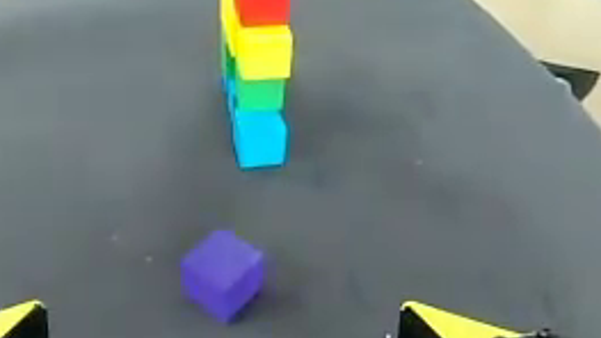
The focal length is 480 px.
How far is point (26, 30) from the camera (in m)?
0.50
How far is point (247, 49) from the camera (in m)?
0.29
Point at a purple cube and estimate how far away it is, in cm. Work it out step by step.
Location: (222, 272)
Opposite edges: (196, 300), (251, 245)
Size in the image = sqrt((251 - 196)**2 + (300 - 245)**2) = 78 px
Real size ~ 3.9 cm
Depth = focal length * real size / size in the image = 480 * 3.9 / 78 = 24.0 cm
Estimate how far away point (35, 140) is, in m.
0.35
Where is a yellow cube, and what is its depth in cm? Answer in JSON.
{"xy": [263, 49], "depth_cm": 29.0}
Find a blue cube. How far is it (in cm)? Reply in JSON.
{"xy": [259, 133], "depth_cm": 31.5}
